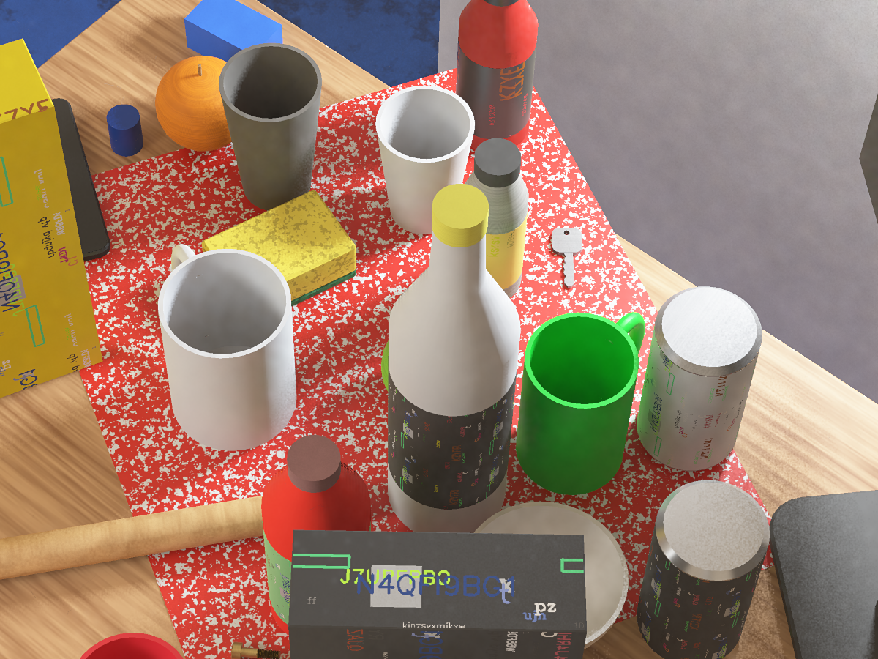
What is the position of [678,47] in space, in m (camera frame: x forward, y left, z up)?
(1.926, -0.209, 0.245)

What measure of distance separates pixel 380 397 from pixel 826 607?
320mm

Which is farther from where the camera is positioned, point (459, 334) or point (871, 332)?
point (871, 332)

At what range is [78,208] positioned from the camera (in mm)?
1533

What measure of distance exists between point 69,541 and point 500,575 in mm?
331

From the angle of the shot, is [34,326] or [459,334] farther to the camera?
[34,326]

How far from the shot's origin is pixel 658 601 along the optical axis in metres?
1.311

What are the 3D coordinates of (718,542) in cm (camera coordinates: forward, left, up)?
(126.8, -16.0, -12.2)

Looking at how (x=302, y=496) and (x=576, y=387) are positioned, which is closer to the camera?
(x=302, y=496)

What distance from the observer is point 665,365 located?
135.1cm

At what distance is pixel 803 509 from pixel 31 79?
1.810ft

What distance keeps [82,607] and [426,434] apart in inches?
9.87

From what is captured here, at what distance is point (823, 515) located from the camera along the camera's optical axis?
1408 mm

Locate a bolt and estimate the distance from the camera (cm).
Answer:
(252, 652), 134.8 cm

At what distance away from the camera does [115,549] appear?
137.2 centimetres

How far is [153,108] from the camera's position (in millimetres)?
1595

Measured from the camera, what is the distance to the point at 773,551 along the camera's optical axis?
1397 mm

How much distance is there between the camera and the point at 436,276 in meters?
1.211
